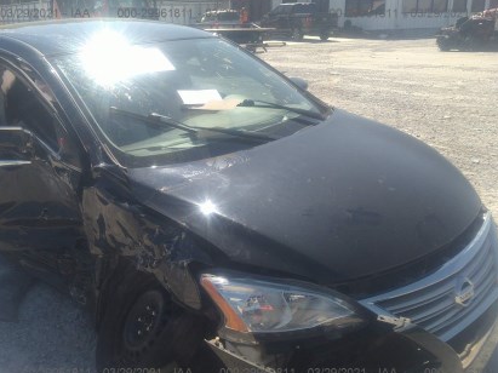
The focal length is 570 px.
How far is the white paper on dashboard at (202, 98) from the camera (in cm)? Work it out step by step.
Edge pixels: (179, 97), (222, 97)
Real span ≈ 24.1 cm
Apparent span = 222 − 179 = 43 px
Depth = focal length × real span / apparent span = 570 × 24.1 / 43 = 319.5 cm
